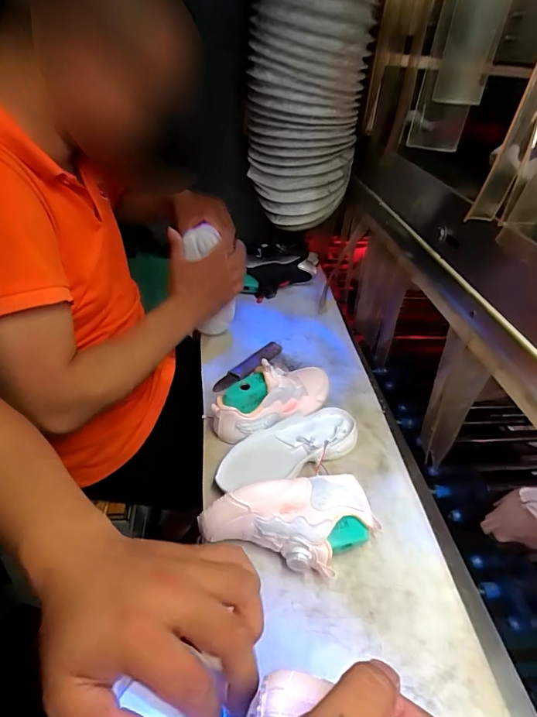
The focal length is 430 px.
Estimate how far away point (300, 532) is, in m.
0.423
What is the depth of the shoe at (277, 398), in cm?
62.2
